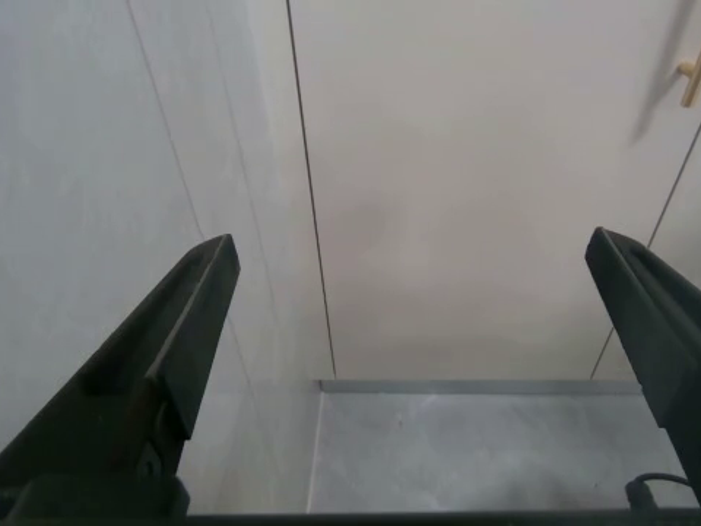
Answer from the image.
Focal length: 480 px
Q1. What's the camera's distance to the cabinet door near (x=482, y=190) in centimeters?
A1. 55.3 cm

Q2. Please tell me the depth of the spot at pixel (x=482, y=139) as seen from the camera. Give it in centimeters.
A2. 51.4 cm

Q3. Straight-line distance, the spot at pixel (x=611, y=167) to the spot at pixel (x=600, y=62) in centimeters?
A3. 12.4 cm

